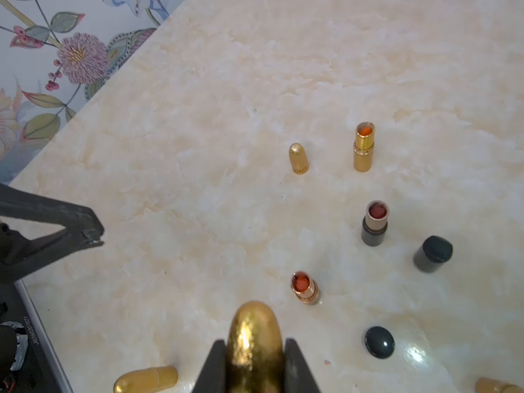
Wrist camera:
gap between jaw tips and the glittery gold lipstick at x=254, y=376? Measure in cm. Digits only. 1.6
